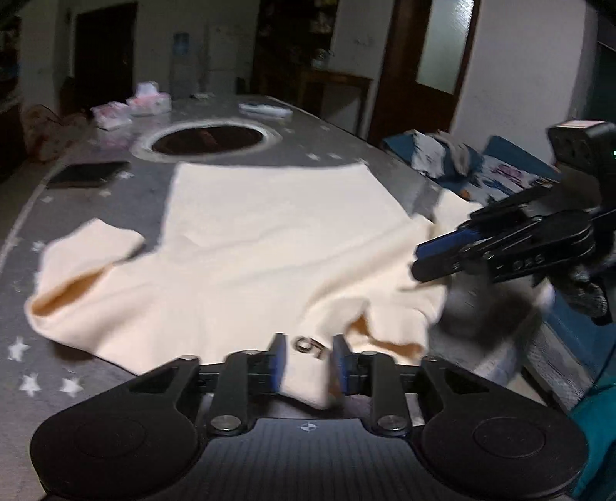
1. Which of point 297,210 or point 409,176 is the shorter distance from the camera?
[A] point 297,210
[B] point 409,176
A
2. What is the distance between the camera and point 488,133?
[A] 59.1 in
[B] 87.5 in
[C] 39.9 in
A
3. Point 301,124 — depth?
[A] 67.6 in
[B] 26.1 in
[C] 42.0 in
B
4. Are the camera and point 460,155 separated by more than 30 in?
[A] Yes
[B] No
A
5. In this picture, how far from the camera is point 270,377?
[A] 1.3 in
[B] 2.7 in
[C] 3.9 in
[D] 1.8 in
C
